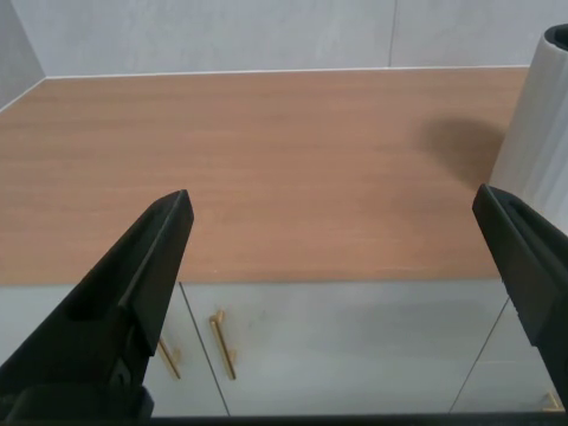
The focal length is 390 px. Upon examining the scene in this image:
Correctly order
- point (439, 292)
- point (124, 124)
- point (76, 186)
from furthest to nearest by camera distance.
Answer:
point (124, 124) → point (76, 186) → point (439, 292)

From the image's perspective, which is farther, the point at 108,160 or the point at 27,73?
the point at 27,73

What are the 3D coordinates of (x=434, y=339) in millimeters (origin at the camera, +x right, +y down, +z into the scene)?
(214, 179, 528)

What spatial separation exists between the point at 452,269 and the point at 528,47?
0.72 metres

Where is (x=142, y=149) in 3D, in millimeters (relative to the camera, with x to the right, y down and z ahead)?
(-230, -103, 636)

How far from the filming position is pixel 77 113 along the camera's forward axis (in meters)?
0.76

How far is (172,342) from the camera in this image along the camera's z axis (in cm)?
53.6

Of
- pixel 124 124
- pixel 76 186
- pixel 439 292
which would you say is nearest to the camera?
pixel 439 292

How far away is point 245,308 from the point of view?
47.5 centimetres

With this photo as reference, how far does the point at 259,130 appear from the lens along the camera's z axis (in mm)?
676

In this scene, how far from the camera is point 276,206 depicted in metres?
0.51

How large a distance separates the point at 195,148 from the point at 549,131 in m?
0.49

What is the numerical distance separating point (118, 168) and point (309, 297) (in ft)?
1.16

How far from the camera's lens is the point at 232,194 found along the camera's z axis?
527mm

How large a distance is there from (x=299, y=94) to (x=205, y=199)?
0.39 m

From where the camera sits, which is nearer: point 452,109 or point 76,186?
point 76,186

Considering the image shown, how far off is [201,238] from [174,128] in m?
0.31

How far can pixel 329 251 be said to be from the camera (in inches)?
17.11

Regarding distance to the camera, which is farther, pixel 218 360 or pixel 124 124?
pixel 124 124

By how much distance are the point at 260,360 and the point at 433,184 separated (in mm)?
362

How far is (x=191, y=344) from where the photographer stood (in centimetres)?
53.9

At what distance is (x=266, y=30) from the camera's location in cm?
83.9

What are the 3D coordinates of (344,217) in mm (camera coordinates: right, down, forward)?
(77, 5, 482)
